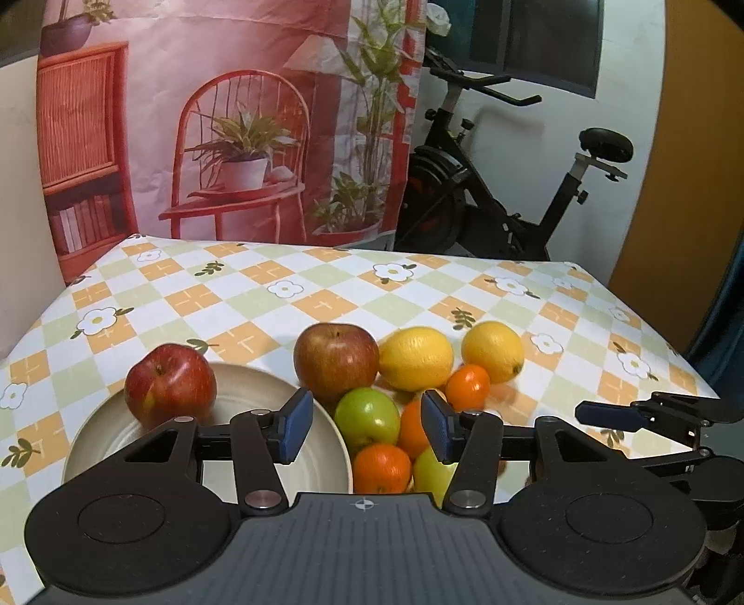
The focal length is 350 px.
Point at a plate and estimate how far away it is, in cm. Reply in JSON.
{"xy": [321, 467], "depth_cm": 21.1}
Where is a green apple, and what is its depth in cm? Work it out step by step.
Pixel: (365, 417)
Edge pixels: (337, 426), (397, 410)
Span in pixels = sqrt((397 - 337)^2 + (426 - 410)^2) = 62 px
Actual span: about 4.3 cm
Distance from the camera = focal length * actual span / span in pixels = 350 * 4.3 / 62 = 24.3 cm
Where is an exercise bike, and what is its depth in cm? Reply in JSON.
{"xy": [435, 217], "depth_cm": 143.8}
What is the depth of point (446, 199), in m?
1.360
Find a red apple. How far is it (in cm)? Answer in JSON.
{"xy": [171, 383], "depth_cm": 19.7}
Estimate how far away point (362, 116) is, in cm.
104.5
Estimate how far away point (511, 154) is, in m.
1.355
